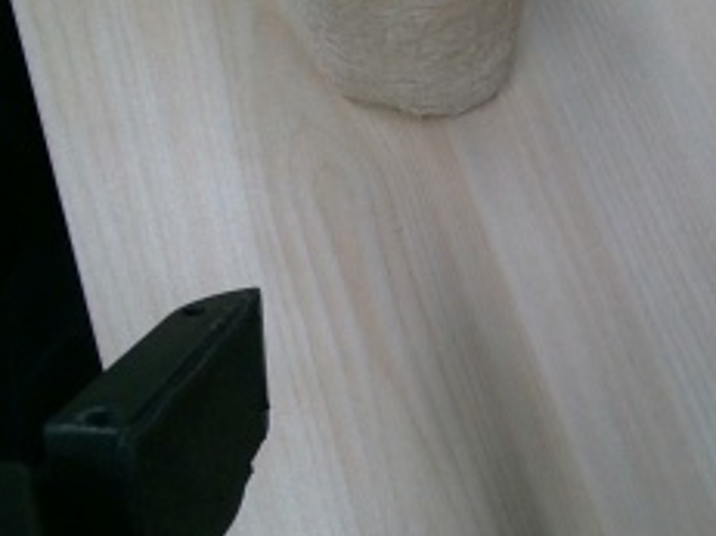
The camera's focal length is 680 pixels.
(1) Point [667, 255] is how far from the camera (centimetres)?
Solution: 16.8 cm.
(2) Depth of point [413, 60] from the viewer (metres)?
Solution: 0.158 m.
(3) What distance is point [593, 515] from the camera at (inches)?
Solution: 6.2 in.
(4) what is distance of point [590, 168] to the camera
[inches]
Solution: 6.9 in.
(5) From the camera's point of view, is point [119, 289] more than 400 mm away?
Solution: No.
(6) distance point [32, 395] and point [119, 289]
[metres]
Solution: 0.118 m.
